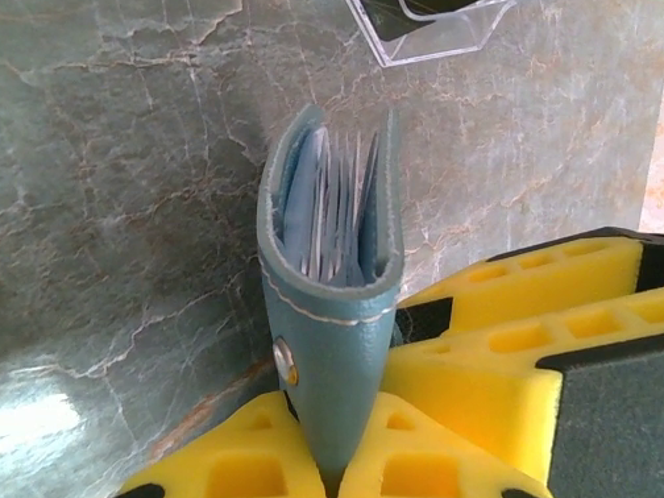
Estimate the distance from the camera to the point at 492,357. Looks like 0.088 meters.
What's the range from the camera to the point at 522,480? That's 0.065 meters.
Estimate the true distance between the point at 552,25 and the point at 568,44. The distance is about 0.029 meters.
Is the point at 568,44 out past 0.1 meters from the camera? yep
Which has the lower depth value, the point at 468,324 or the point at 552,25? Should be the point at 468,324.
Looking at this photo, what's the depth of the point at 154,185? I'd say 0.112 meters.
The point at 19,380 — depth? Approximately 0.098 meters.
Length of the straight line joining the point at 468,324 and the point at 19,380? Around 0.098 meters.
